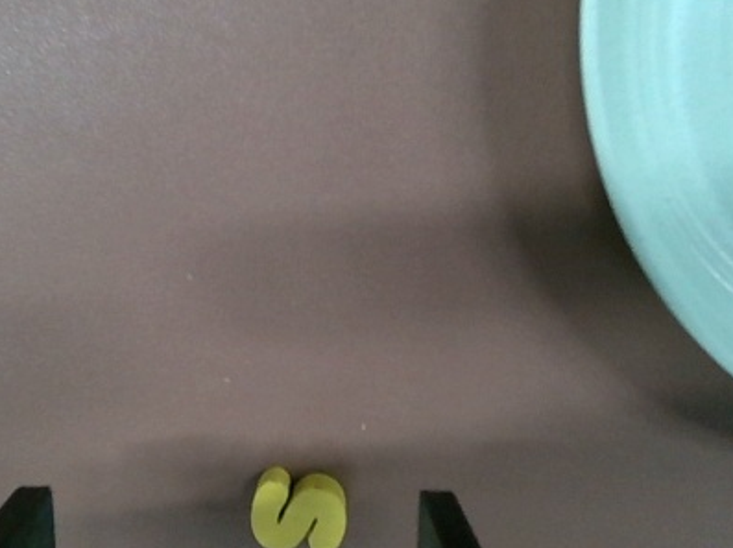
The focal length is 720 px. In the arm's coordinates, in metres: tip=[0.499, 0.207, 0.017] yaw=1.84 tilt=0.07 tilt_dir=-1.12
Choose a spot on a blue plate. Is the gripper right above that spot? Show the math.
Blue plate: pixel (730, 11)
Where the gripper would land: (253, 470)
Error right in the image ≈ 0.109 m
Error up in the image ≈ 0.113 m
Image right, in the arm's axes = (cos(yaw), sin(yaw)) = (cos(1.84), sin(1.84)) = (-0.266, 0.964)
Image up, in the arm's axes = (-sin(yaw), cos(yaw)) = (-0.964, -0.266)
Move = error right × image right + error up × image up = 0.109 × (-0.266, 0.964) + 0.113 × (-0.964, -0.266) = (-0.138, 0.075) m
Target = tip + move = (0.499, 0.207) + (-0.138, 0.075) = (0.361, 0.282) m
Distance to move = √((-0.138)² + 0.075²) = 0.157 m
Lined up (within 0.02 m)? 0.157 ≥ 0.02, so no
